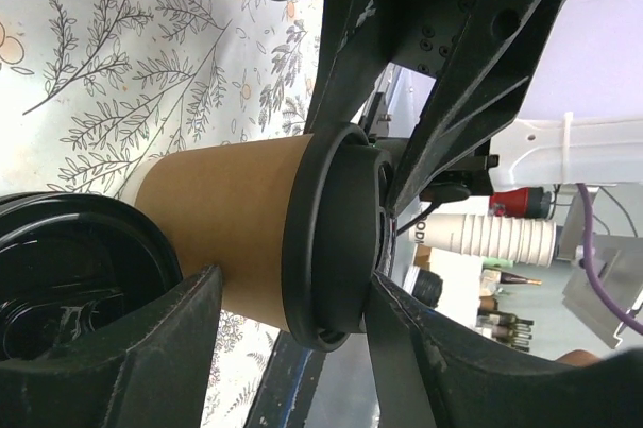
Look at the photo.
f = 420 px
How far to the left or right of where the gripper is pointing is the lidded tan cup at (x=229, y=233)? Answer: Something like 2.2 centimeters left.
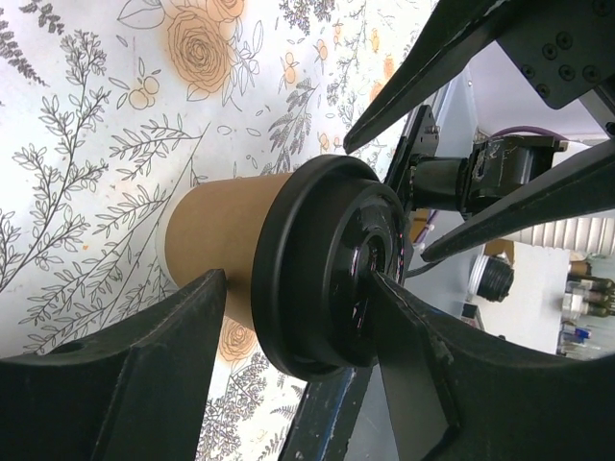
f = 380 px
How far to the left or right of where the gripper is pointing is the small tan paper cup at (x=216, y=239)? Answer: Something like 3.4 centimeters left.
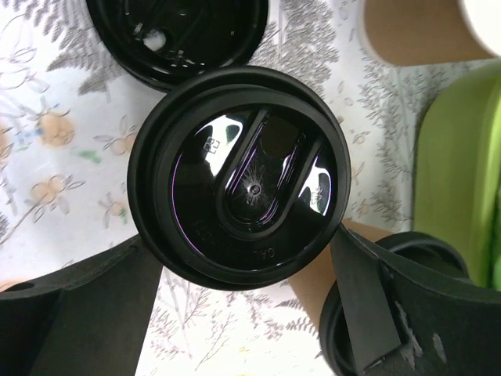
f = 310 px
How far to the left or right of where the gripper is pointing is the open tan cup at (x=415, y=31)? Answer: Something like 10.2 centimeters right.
